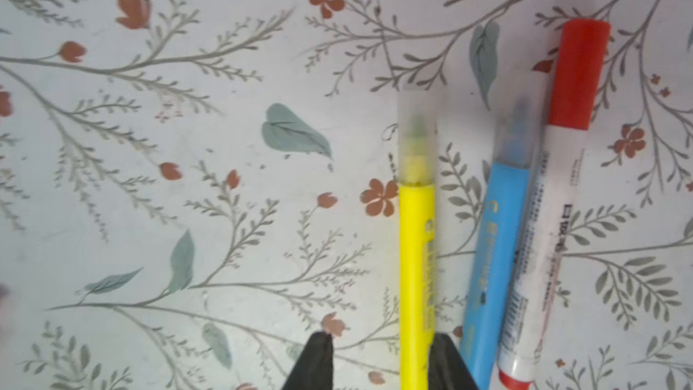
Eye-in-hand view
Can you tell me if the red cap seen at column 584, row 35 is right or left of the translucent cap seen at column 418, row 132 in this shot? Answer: Right.
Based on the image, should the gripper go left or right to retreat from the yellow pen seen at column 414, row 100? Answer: Left.
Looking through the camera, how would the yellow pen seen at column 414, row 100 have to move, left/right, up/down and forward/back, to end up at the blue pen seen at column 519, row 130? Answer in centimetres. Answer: 4.0 cm to the right, 1.2 cm down, 1.1 cm back.
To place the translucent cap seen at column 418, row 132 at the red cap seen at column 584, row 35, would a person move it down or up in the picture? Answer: Up.
